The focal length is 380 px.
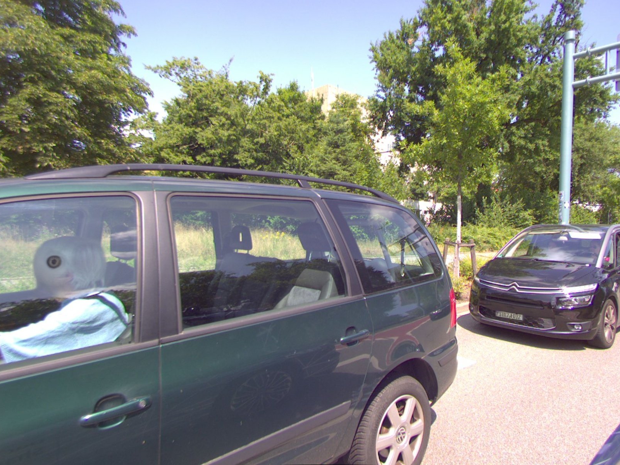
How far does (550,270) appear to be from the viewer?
5012 millimetres

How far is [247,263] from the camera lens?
341cm

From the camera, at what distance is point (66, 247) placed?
4.61 feet

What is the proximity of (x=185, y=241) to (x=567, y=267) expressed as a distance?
204 inches

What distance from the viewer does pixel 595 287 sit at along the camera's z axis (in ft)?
15.1

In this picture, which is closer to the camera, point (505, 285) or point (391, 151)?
point (505, 285)

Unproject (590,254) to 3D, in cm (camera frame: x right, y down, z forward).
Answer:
(475, 37, 630)

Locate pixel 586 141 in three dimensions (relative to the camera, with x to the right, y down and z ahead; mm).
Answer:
(23159, -7336, 31066)

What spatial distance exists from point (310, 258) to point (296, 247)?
1626 mm

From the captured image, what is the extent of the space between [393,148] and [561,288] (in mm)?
5183

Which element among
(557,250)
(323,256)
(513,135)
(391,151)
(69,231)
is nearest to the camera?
(69,231)

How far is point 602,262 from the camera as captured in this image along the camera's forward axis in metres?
4.95

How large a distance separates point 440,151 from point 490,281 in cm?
387

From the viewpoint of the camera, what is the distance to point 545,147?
22.4 metres

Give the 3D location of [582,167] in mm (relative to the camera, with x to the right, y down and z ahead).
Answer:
(23385, -5318, 31807)

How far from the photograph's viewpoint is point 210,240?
164 centimetres

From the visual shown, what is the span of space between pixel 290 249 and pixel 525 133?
24.3 m

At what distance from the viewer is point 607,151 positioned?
3259 cm

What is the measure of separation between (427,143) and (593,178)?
1214 inches

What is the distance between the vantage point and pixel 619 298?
16.6 ft

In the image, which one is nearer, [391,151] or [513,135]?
[391,151]

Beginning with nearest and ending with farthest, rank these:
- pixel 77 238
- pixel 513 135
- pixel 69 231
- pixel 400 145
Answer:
1. pixel 69 231
2. pixel 77 238
3. pixel 400 145
4. pixel 513 135

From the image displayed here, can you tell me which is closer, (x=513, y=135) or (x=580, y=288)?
(x=580, y=288)
